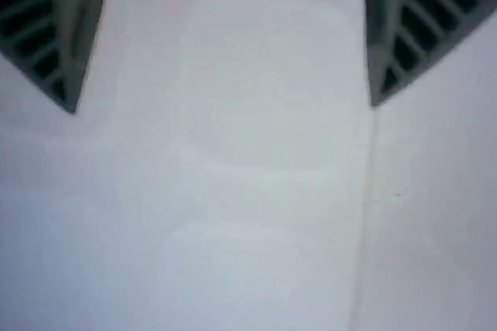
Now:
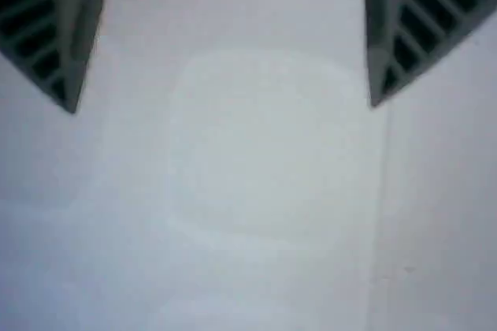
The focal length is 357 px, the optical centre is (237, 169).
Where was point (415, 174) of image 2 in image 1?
[396, 208]
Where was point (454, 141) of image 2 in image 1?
[431, 177]
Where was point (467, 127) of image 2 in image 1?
[442, 165]
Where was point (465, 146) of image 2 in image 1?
[440, 182]
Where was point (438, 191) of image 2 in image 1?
[418, 223]
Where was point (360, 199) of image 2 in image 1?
[346, 231]
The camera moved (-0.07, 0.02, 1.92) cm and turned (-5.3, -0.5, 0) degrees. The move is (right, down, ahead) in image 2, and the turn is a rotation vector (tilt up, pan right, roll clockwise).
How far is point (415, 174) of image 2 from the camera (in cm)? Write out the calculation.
Same point in image 1: (396, 208)
Lens distortion: small
Corrected for the turn = (396, 208) rotated by (5.3, 0.5, 0) degrees = (399, 175)
Parallax in x = 399 - 415 = -16 px
Pixels from centre = 399 - 237 = 162 px
Depth = (focal length × move right - pixels from centre × move ahead) / parallax = (357 × (-0.07) - 162 × 1.92) / (-16) = (-24.99 - 311.04) / (-16) = -336.03 / (-16) = 21.0 cm
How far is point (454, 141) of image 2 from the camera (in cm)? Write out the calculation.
Same point in image 1: (431, 177)
Lens distortion: small
Corrected for the turn = (431, 177) rotated by (5.3, 0.5, 0) degrees = (435, 144)
Parallax in x = 435 - 454 = -19 px
Pixels from centre = 435 - 237 = 198 px
Depth = (focal length × move right - pixels from centre × move ahead) / parallax = (357 × (-0.07) - 198 × 1.92) / (-19) = (-24.99 - 380.16) / (-19) = -405.15 / (-19) = 21.3 cm
